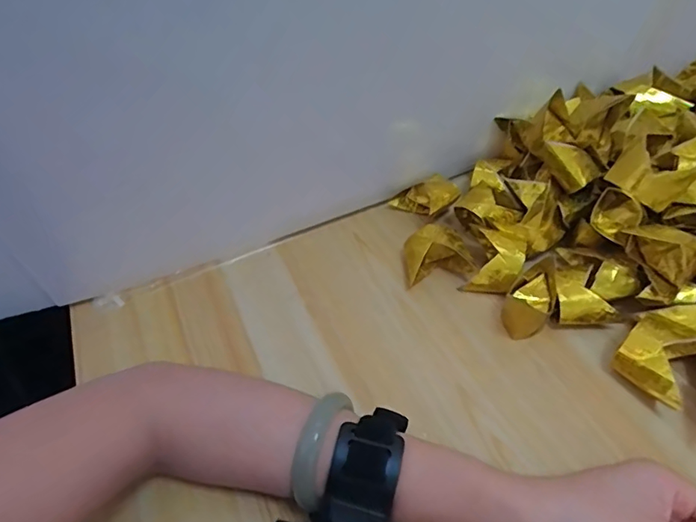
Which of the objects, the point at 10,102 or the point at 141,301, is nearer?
the point at 10,102

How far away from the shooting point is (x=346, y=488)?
251 millimetres

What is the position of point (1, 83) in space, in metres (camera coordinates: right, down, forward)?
(-0.143, -0.073, 0.192)

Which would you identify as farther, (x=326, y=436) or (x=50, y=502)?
(x=326, y=436)

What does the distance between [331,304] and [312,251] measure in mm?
63

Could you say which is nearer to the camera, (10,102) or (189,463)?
(10,102)

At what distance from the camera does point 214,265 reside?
1.395 feet

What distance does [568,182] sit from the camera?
42.2cm

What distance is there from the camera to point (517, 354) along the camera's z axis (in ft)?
1.20

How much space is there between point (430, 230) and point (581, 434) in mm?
182

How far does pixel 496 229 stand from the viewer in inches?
16.21

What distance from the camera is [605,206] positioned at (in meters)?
0.40

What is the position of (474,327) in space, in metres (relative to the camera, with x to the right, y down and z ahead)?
(0.099, 0.053, 0.383)

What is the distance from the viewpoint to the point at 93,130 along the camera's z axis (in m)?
0.33

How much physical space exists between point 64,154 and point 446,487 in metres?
0.32

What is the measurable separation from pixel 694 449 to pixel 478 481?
0.556ft

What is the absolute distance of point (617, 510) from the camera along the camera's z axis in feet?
0.75

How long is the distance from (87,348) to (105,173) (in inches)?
5.66

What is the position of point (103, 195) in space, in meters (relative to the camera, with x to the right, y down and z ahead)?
(-0.219, -0.058, 0.421)

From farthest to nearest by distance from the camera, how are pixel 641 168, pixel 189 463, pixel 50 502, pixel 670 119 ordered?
pixel 670 119 > pixel 641 168 > pixel 189 463 > pixel 50 502

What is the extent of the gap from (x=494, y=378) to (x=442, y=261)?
0.11m

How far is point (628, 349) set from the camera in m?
0.34

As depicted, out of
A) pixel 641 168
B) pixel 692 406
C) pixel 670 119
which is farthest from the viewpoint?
pixel 670 119
